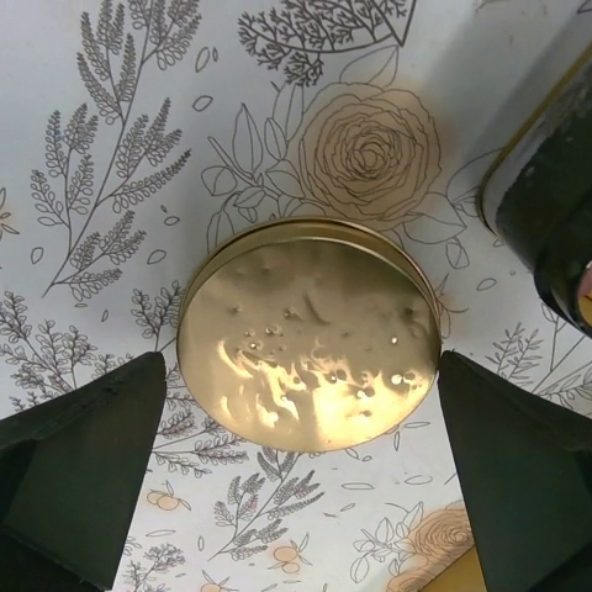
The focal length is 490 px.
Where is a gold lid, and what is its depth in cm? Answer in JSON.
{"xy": [310, 332], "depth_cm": 13.9}
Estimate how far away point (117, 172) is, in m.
0.134
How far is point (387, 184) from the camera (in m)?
0.135
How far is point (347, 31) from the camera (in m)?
0.117
